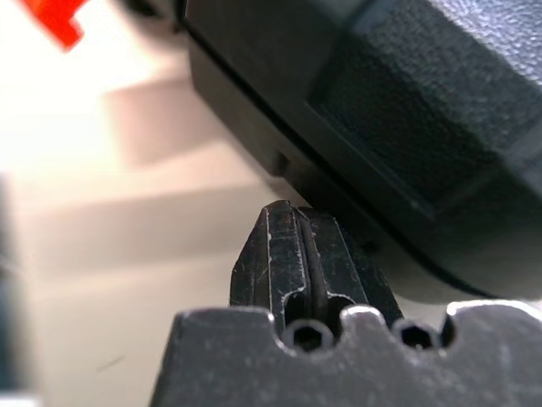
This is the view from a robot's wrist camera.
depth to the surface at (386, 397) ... 4.3 centimetres
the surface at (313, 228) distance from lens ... 7.6 centimetres
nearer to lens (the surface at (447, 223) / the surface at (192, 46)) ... The surface at (447, 223)
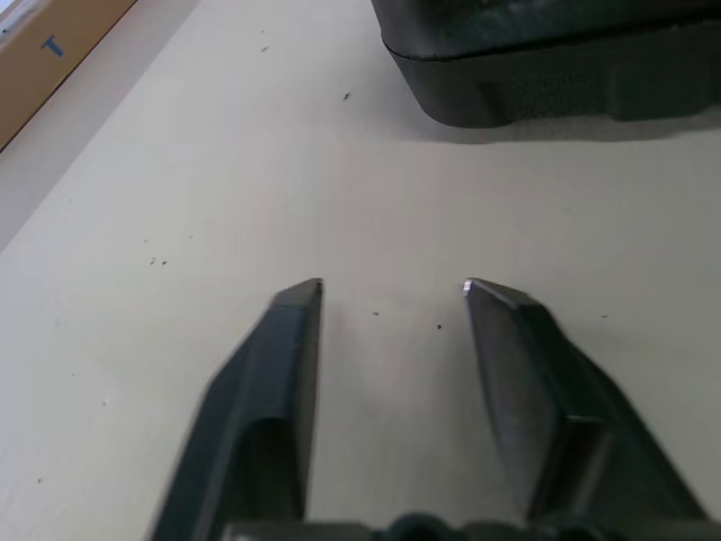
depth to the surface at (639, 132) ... 11.0 centimetres
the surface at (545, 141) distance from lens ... 12.0 centimetres
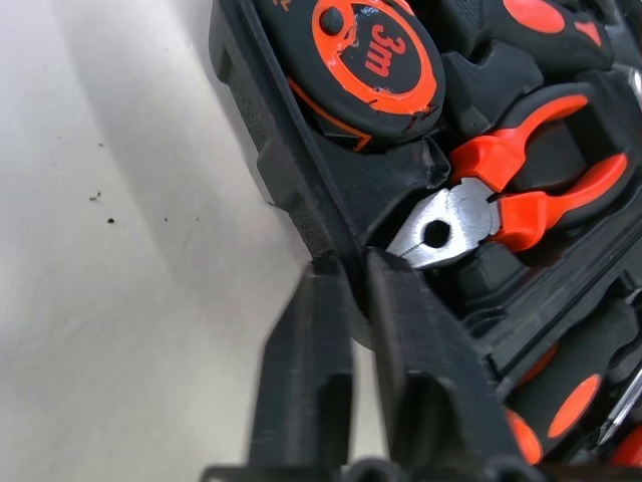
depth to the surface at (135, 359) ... 10.5 centimetres
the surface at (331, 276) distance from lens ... 8.7 centimetres
